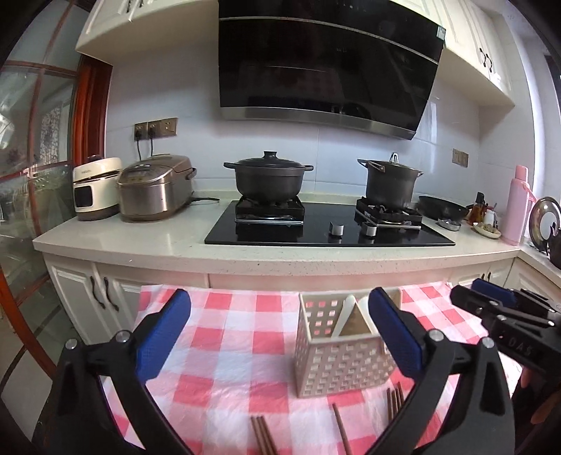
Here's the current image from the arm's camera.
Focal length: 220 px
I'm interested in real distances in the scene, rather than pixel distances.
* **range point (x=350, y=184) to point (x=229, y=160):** 596 mm.
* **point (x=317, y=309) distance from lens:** 273 mm.
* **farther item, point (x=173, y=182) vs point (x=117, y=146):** Point (x=117, y=146).
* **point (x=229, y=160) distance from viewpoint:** 957 mm.
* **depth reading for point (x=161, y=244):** 497 mm.
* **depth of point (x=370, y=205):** 753 mm.
